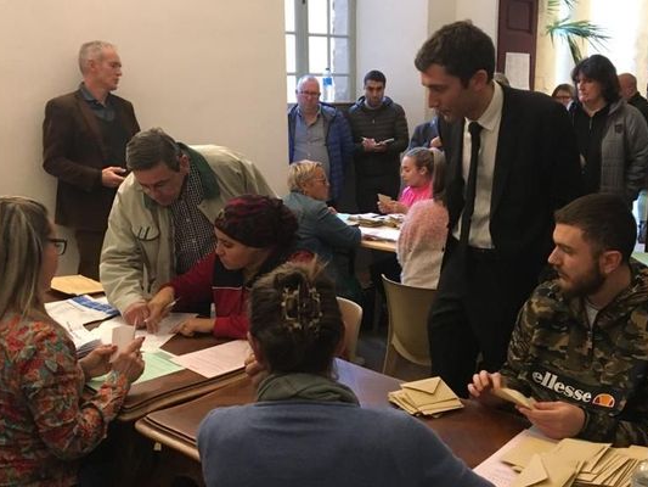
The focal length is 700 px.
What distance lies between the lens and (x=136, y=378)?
5.94 ft

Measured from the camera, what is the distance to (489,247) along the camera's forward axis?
215cm

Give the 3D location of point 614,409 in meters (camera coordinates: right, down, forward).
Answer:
(0.62, 0.35, 1.49)

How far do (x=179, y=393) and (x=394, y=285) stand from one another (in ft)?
4.51

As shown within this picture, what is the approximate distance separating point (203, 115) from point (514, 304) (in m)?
2.99

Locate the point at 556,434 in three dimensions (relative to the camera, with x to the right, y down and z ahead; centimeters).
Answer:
(49, 40, 147)

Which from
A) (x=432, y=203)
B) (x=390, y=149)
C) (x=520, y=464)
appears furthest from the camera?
(x=390, y=149)

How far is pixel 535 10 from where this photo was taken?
7131 millimetres

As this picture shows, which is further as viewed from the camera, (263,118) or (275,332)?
(263,118)

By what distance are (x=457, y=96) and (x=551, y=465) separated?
1110 mm

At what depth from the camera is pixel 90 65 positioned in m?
3.81

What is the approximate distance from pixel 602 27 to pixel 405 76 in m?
3.60

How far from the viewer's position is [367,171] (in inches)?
230

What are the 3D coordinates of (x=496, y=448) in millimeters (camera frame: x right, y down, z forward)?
(360, 427, 1456)

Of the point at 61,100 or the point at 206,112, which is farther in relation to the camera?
the point at 206,112

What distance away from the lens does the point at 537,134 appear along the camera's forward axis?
81.1 inches

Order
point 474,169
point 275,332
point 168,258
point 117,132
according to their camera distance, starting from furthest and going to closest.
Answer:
point 117,132, point 168,258, point 474,169, point 275,332

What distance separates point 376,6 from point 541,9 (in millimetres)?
2016

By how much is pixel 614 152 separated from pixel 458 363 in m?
2.32

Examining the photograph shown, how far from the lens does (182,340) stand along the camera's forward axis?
86.1 inches

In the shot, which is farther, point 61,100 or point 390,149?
point 390,149

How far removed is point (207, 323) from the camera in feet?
7.28

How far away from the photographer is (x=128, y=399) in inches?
69.5
